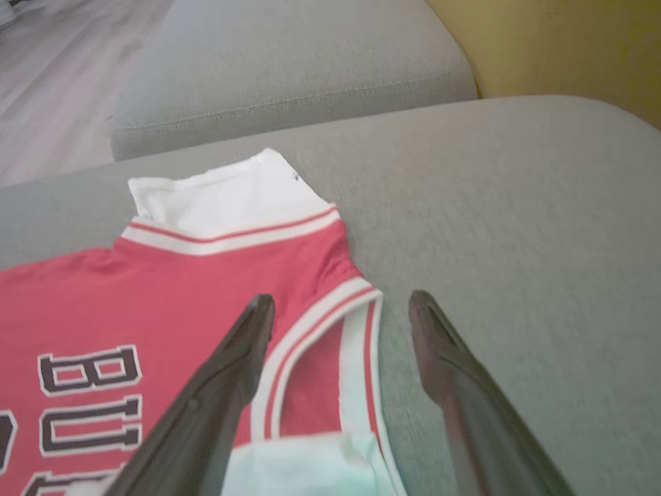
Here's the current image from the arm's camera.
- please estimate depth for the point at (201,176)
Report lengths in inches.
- ~12.1 in.
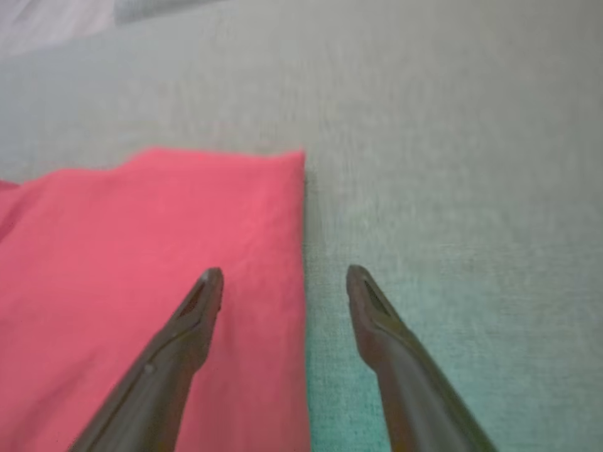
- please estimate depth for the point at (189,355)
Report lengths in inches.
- ~2.9 in.
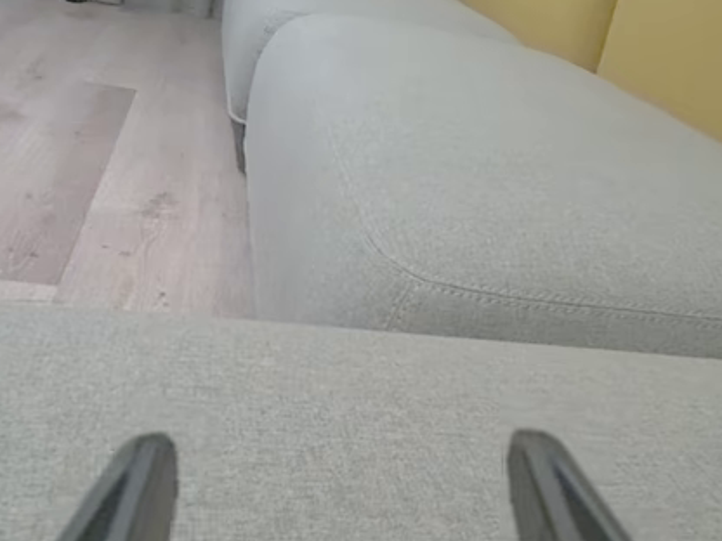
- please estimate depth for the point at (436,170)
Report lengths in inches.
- ~27.5 in.
